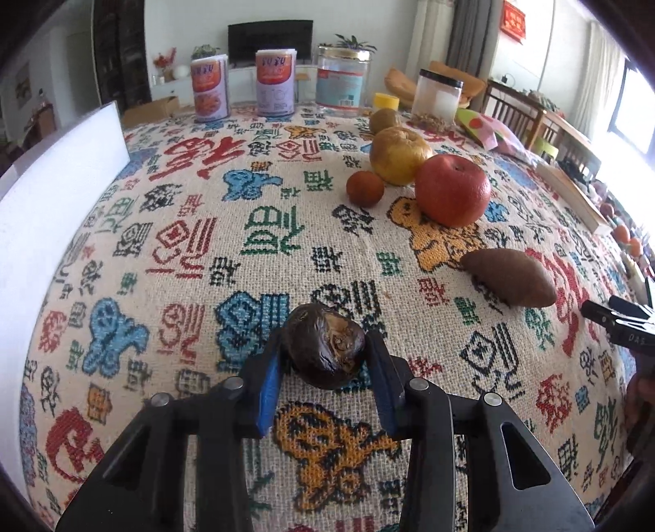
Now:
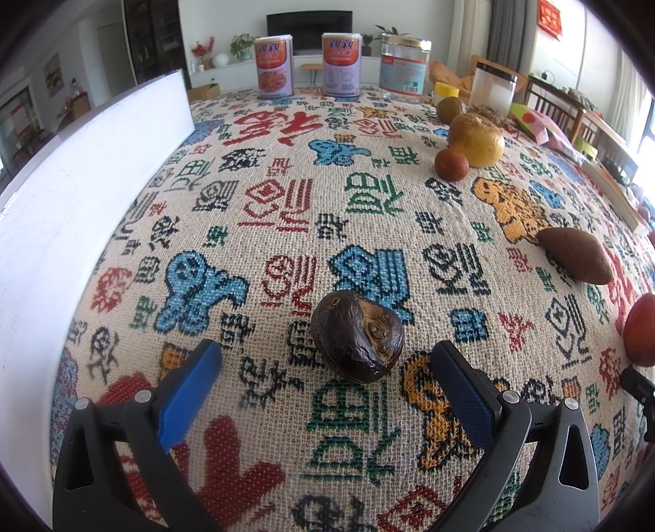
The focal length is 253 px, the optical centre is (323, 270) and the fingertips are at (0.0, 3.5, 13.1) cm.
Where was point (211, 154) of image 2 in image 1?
[137, 191]
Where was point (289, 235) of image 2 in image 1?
[185, 283]
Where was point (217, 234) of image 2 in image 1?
[128, 281]
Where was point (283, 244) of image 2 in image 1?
[178, 292]
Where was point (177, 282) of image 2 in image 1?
[97, 329]
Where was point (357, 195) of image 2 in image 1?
[255, 234]
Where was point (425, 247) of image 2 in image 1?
[316, 288]
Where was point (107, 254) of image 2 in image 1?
[49, 297]
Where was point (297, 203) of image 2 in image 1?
[197, 246]
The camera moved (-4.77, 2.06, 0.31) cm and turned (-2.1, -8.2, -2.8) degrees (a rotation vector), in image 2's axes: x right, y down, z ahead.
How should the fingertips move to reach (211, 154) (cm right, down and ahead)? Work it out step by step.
Match in image 1: (137, 191)
Lens distortion: too large to triangulate
Estimated depth ≈ 23.5 cm
Right of the camera ≈ -12.3 cm
Down from the camera ≈ -12.7 cm
From the fingertips = (right, down, depth) - fingertips = (-12.3, -12.7, 23.5) - (0.0, 3.5, 13.1) = (-12.3, -16.2, 10.4) cm
Between the fingers? no
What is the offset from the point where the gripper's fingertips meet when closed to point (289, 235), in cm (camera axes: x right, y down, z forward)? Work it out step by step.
Match in image 1: (185, 283)
Lens distortion: too large to triangulate
Estimated depth ≈ 15.8 cm
Right of the camera = (x - centre x) × depth / focal length = (289 - 323) × 15.8 / 253 = -2.1 cm
Down from the camera = (y - centre y) × depth / focal length = (235 - 270) × 15.8 / 253 = -2.2 cm
From the fingertips = (right, down, depth) - fingertips = (-2.1, -2.2, 15.8) - (0.0, 3.5, 13.1) = (-2.1, -5.7, 2.7) cm
Between the fingers? no
